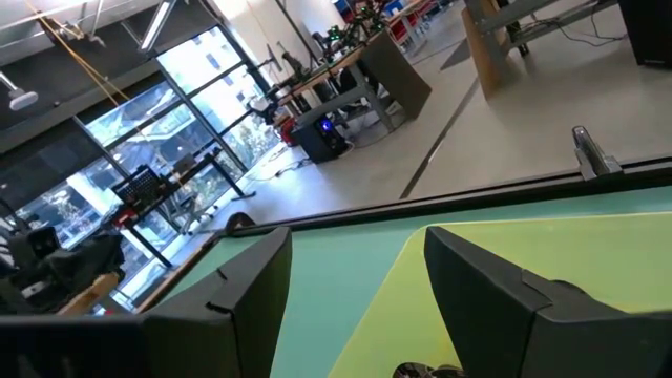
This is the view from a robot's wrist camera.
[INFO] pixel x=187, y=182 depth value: 3.82 meters.
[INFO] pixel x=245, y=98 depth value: 4.40 meters.
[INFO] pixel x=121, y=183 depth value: 3.40 meters.
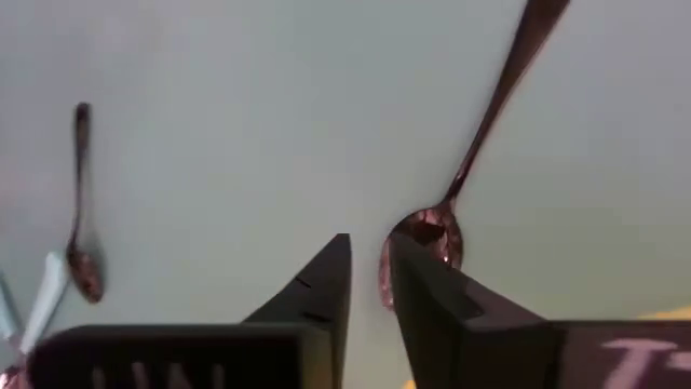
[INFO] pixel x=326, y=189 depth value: 0.21 meters.
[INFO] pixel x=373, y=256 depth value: 0.20 meters.
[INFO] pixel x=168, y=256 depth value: 0.27 meters.
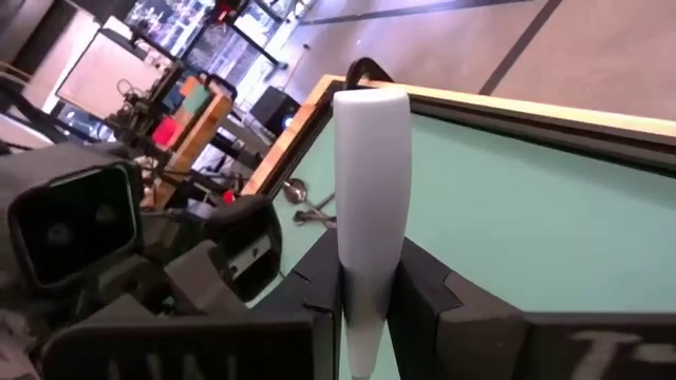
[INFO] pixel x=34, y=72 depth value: 3.40 meters.
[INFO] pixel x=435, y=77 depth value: 1.81 meters.
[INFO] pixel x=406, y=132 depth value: 0.07 meters.
